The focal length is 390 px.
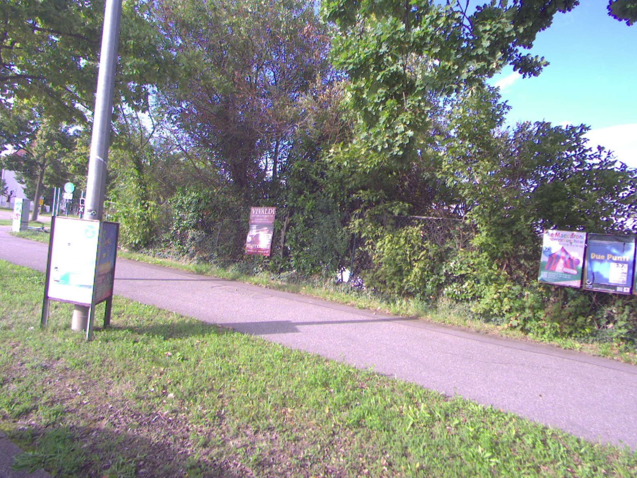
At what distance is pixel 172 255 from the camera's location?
38.6 feet

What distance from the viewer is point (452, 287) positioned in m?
7.22

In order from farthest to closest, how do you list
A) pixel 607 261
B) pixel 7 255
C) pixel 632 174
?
pixel 7 255, pixel 632 174, pixel 607 261

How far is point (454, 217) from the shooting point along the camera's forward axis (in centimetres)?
815

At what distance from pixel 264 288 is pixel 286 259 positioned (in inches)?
38.9

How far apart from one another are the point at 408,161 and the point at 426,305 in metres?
3.91

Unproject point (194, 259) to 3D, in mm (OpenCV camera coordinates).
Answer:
(-3473, 559, 11185)

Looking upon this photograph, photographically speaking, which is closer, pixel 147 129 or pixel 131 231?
pixel 131 231

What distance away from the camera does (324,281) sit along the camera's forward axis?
876cm

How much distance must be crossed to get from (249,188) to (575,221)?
27.6 ft

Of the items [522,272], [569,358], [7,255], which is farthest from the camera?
[7,255]

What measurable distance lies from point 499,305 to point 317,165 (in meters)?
4.85

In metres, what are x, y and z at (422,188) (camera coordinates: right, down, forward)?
(2.80, -1.31, 10.51)

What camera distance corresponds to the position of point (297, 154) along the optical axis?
31.1 feet

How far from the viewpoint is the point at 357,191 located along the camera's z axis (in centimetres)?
900

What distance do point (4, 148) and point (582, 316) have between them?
33211mm

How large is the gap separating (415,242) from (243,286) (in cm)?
392

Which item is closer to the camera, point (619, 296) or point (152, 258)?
point (619, 296)

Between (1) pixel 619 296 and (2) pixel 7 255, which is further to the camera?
(2) pixel 7 255

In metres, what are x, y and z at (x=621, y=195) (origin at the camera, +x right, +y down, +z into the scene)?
(4.97, -0.69, 6.30)

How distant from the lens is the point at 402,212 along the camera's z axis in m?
7.98

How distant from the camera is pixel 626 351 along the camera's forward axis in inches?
220

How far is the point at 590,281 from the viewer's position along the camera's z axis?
605 cm
